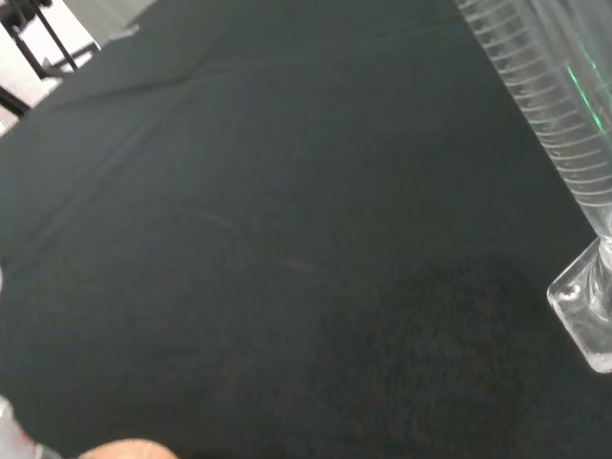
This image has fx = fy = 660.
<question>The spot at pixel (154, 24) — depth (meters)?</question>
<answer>about 0.842 m</answer>
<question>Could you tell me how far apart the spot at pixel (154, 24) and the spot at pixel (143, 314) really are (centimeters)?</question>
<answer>about 57.5 cm</answer>
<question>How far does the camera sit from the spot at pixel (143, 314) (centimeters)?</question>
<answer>about 36.4 cm</answer>
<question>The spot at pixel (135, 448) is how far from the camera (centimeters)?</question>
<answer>about 24.2 cm</answer>
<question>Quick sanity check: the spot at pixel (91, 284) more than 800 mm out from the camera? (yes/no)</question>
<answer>no</answer>
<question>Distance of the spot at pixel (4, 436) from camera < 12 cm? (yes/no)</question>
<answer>no</answer>
